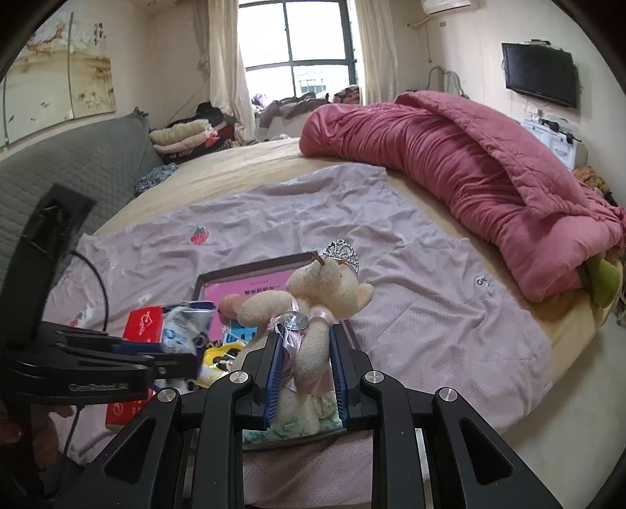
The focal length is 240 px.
Of the point at 391,388 and the point at 300,449, the more distant from the viewpoint is the point at 300,449.
Of the two, the point at 199,130 and the point at 207,205, the one nearest the camera is the point at 207,205.
The point at 328,147 has a depth from the camera of 100.2 centimetres.
The point at 133,116 has a depth from the camera of 126.9 centimetres.
The range from the camera to the point at 166,228 is 64.7 centimetres.
